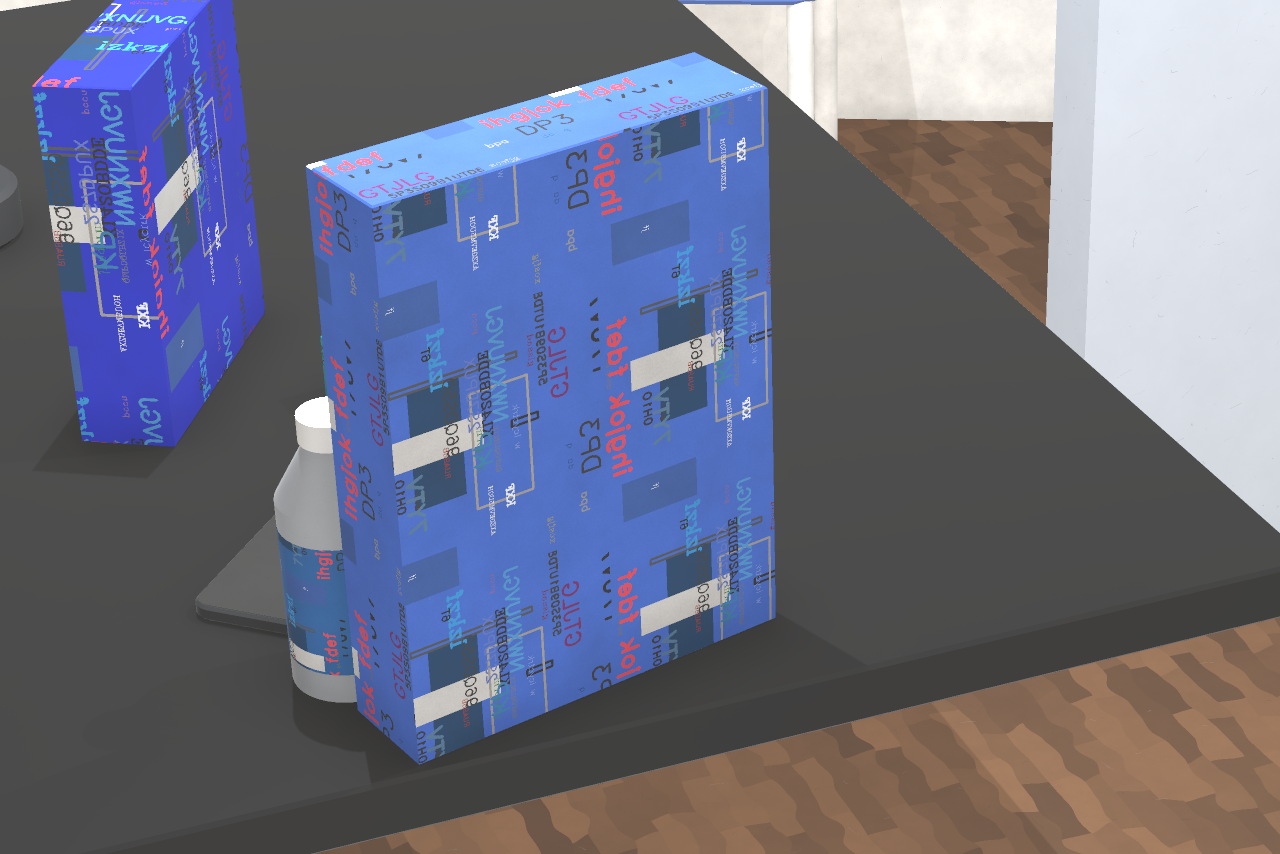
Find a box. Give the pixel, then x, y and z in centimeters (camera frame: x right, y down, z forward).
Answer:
(549,395), at (-3.9, -1.4, 129.0)

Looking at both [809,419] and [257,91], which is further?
[257,91]

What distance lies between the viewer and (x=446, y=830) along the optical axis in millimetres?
2571

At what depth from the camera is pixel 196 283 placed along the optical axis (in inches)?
63.57

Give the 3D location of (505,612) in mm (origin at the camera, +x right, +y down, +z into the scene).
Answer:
(-60, 83, 1323)

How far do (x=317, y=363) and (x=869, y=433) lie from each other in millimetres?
321

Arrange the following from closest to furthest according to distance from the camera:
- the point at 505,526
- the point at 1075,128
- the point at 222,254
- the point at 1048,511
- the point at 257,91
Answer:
the point at 505,526
the point at 1048,511
the point at 222,254
the point at 257,91
the point at 1075,128

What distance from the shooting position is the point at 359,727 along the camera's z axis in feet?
4.451

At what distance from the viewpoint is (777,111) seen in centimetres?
197.8

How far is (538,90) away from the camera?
202.5 cm

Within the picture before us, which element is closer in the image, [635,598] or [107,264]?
[635,598]

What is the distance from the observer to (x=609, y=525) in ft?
4.394

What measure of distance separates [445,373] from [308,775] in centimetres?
20.3

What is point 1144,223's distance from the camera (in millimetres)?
2632

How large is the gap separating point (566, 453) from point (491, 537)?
50 millimetres

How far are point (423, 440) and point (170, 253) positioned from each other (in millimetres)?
363

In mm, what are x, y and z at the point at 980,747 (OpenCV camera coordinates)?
(304, 286, 2653)

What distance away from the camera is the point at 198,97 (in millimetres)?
1600
